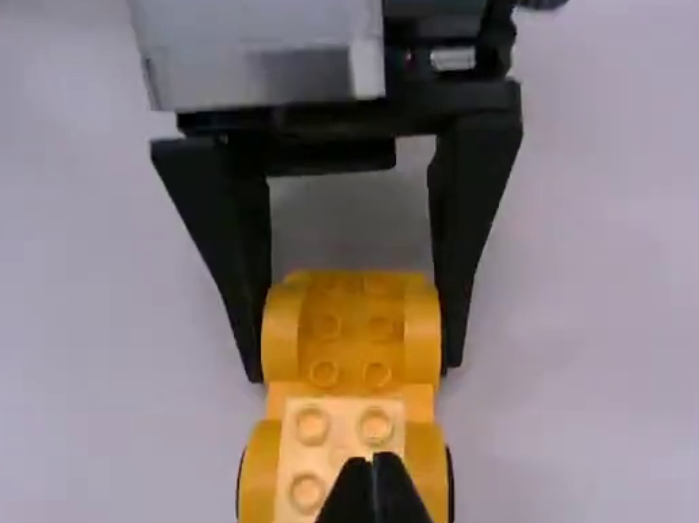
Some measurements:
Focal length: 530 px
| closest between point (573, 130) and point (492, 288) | point (492, 288) |
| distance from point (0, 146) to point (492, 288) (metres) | 0.23 |
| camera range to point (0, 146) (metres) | 0.25 |
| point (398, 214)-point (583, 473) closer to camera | point (583, 473) |
